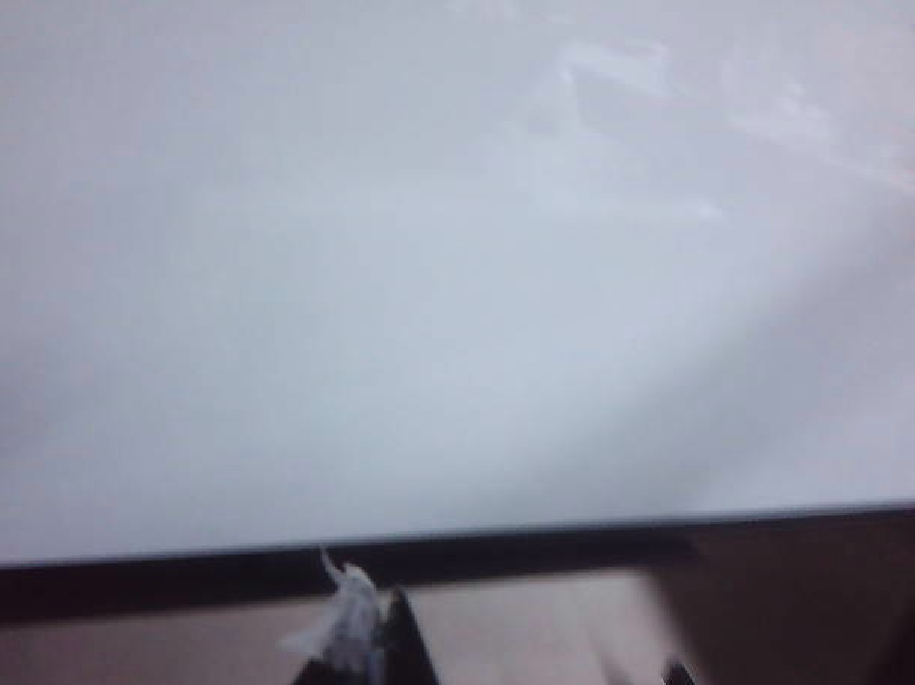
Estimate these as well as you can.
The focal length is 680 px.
Tell me the distance from the viewpoint to the whiteboard at (x=402, y=278). [mm] No need to be exact.
Answer: ~340mm.
Is my end effector aligned on the whiteboard at (x=402, y=278) inside 27mm?
Answer: No.
